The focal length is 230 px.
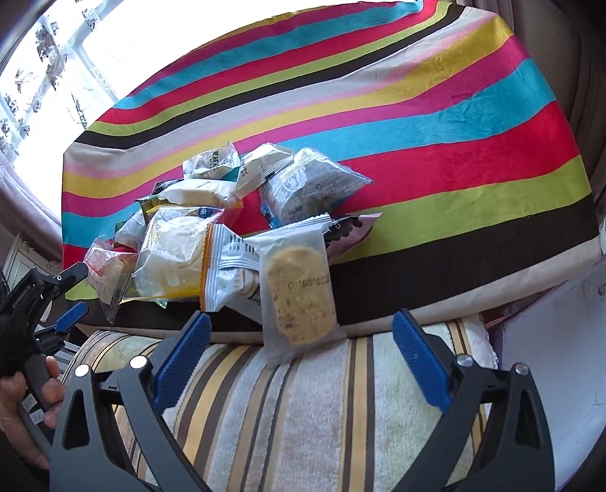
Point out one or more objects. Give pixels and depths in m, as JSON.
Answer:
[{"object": "round cookie", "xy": [299, 295], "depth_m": 0.129}, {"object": "dark grey packet", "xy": [307, 185], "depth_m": 0.168}, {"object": "white bun packet", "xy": [174, 253], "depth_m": 0.149}]

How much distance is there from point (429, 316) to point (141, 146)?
587 mm

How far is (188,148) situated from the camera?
13.85 inches

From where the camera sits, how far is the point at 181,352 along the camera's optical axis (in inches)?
3.11

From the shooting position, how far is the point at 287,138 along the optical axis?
274 mm

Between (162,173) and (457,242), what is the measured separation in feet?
1.417

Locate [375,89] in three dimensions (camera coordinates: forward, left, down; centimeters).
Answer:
(28.4, -11.1, -24.4)

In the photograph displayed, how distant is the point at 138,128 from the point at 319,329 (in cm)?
60.5

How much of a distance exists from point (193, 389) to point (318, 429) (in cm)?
8.4

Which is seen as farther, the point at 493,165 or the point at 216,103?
the point at 216,103

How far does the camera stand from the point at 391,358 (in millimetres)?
115

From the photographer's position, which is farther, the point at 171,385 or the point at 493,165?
the point at 493,165

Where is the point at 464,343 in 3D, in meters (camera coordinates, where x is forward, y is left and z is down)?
(0.115, -0.105, 0.061)

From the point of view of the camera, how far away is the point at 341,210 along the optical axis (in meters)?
0.194

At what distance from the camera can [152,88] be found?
0.420m

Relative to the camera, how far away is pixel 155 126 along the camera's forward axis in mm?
407

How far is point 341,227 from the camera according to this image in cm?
15.2

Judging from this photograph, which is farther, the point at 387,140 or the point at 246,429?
the point at 387,140
